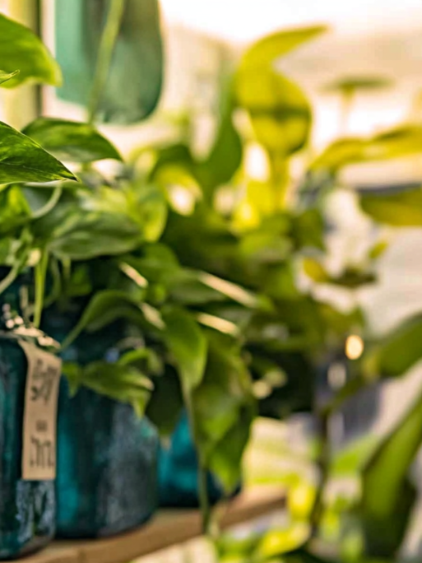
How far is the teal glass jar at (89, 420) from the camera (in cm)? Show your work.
Edge pixels: (79, 307), (97, 537)
True size ≈ 11.3 cm
Apparent size = √((97 − 79)² + (537 − 307)²) = 231 px
Focal length ≈ 2680 px
Depth = focal length × true size ÷ apparent size = 2680 × 11.3 ÷ 231 = 131.1 cm
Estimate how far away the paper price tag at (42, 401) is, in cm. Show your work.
Edge pixels: (39, 346), (41, 480)
True size ≈ 6.1 cm
Apparent size = √((41 − 39)² + (480 − 346)²) = 134 px
Depth = focal length × true size ÷ apparent size = 2680 × 6.1 ÷ 134 = 122.0 cm
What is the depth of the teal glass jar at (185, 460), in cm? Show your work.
Edge pixels: (184, 410), (184, 508)
True size ≈ 5.8 cm
Apparent size = 508 − 410 = 98 px
Depth = focal length × true size ÷ apparent size = 2680 × 5.8 ÷ 98 = 158.6 cm
